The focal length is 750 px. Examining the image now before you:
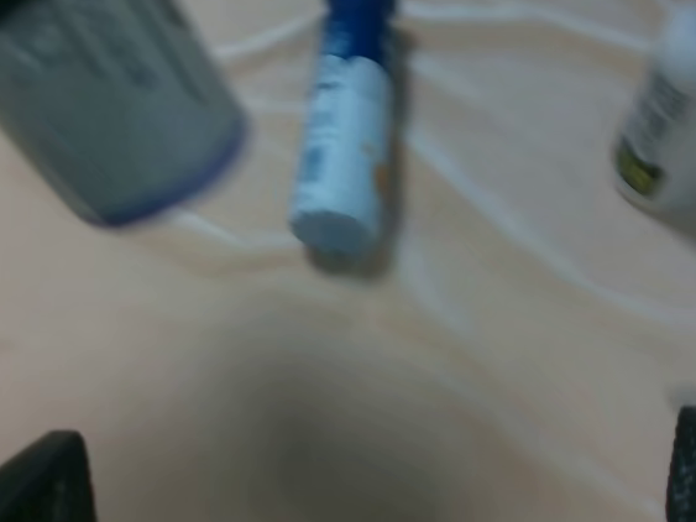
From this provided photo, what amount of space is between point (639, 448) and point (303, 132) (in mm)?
242

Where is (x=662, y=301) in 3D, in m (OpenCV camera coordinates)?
(0.172, 0.022, 0.413)

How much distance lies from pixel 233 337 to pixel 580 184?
8.74 inches

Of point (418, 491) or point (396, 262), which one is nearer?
point (418, 491)

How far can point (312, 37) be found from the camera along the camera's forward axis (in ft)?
1.658

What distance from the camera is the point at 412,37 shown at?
0.505 metres

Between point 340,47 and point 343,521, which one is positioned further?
point 340,47

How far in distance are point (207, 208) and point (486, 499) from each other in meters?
0.224

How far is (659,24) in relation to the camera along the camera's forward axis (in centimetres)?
50.6

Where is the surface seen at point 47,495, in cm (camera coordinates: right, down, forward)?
(-4.4, 3.4, 11.1)

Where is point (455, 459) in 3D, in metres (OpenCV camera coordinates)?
(0.054, 0.099, 0.376)

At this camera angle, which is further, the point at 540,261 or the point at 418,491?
the point at 540,261

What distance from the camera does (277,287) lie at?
422 mm

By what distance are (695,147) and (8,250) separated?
378 millimetres

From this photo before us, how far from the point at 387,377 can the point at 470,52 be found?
0.760 feet

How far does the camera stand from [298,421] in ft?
1.270

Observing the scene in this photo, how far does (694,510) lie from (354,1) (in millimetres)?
391

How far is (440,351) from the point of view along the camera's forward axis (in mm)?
402

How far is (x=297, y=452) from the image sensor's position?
0.380 m

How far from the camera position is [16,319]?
1.360ft

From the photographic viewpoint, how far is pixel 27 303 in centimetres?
41.9
